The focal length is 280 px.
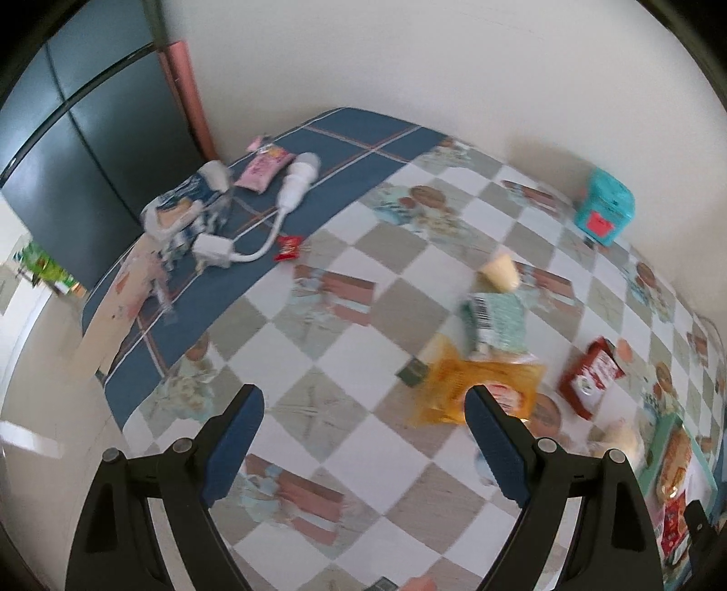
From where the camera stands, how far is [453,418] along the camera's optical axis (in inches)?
7.45

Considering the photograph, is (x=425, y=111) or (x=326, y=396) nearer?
(x=326, y=396)

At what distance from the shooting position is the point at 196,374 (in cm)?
24.5

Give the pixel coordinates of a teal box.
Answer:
[605,212]

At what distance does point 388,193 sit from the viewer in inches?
13.84

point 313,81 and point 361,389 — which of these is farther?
point 313,81

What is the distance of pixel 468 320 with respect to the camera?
0.851 feet

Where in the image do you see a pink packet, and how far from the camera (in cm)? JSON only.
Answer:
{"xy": [264, 168], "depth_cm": 35.8}

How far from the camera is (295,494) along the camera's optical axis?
192 mm

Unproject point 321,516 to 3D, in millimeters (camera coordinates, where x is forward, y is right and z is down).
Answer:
(182, -34, 166)

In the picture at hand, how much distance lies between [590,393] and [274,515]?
303mm

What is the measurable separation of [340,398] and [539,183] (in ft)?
1.469

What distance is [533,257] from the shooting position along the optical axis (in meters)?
0.293

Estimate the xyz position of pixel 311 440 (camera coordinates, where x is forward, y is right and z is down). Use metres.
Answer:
(0.215, -0.043, 0.107)

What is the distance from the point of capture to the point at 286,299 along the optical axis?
0.281 m

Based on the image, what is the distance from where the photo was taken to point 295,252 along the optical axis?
301mm

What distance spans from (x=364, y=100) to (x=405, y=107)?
0.352 feet

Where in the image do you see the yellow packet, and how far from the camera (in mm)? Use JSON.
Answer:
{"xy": [454, 383], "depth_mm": 192}

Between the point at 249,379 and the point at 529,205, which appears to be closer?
the point at 249,379

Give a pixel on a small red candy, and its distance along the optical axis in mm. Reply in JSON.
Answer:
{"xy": [289, 248], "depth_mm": 295}

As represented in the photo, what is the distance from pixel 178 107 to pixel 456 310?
134.6cm
